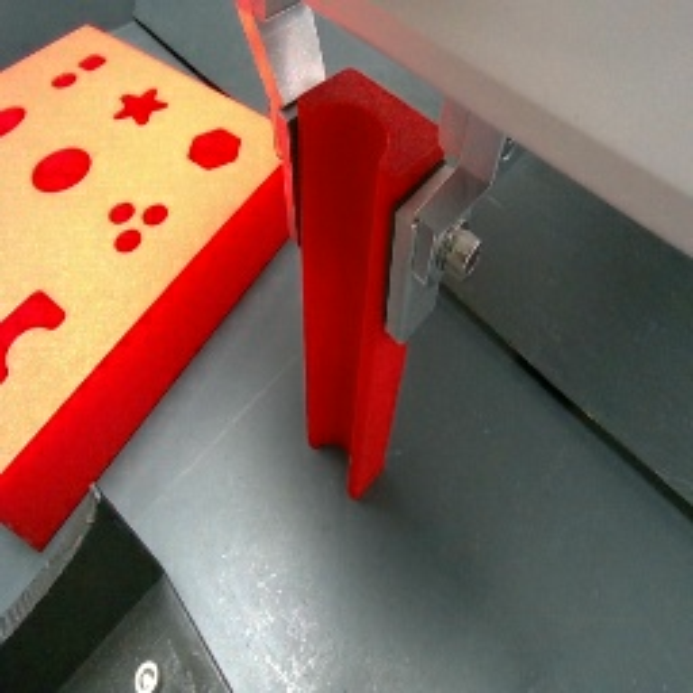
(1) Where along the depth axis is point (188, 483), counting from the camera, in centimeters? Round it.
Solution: 22 centimeters
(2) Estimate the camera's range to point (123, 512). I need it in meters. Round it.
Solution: 0.22 meters
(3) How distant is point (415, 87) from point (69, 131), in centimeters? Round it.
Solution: 24 centimeters
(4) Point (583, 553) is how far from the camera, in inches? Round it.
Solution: 8 inches
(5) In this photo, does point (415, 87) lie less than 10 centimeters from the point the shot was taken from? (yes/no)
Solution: no
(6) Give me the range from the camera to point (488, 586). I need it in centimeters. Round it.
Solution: 20 centimeters
